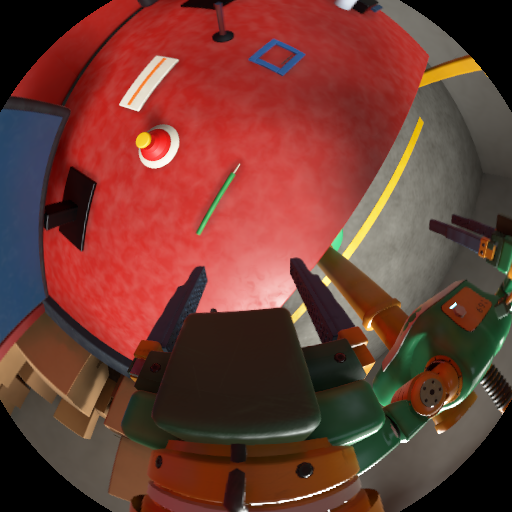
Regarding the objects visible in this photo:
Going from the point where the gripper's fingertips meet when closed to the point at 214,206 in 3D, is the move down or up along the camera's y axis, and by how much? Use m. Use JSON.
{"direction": "up", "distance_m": 0.122}

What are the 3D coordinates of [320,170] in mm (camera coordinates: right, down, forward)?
(151, -200, 362)

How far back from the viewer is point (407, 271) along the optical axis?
1.415m

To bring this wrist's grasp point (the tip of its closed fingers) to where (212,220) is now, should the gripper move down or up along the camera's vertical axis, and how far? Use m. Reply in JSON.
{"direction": "up", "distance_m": 0.095}

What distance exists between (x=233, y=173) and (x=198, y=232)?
154 mm

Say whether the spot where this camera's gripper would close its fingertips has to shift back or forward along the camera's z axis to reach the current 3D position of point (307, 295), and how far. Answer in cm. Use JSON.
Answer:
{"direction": "back", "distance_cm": 5.6}

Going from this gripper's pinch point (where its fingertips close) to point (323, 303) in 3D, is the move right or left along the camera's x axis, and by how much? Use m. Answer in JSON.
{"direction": "right", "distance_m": 0.047}

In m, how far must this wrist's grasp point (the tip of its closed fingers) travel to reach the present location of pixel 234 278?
0.291

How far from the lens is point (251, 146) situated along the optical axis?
33.6 cm

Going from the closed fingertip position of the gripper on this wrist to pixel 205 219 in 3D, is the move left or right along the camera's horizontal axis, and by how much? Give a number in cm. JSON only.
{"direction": "left", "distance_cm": 10.5}

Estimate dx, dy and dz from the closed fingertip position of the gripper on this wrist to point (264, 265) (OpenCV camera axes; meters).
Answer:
(0.029, 0.010, 0.275)

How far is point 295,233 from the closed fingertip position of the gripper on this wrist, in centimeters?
27.7

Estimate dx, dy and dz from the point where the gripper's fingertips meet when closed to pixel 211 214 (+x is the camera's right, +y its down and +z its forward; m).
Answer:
(-0.094, -0.108, 0.220)

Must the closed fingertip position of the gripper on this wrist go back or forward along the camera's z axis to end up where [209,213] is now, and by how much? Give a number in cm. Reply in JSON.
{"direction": "forward", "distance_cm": 20.8}

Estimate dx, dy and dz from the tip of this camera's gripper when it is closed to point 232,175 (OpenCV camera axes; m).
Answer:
(-0.042, -0.185, 0.181)

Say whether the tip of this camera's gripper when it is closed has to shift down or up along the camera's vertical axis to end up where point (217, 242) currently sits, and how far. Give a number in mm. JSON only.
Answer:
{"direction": "up", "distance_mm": 46}

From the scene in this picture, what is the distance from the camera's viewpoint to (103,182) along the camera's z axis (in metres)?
0.327

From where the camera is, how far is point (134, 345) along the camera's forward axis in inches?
21.65
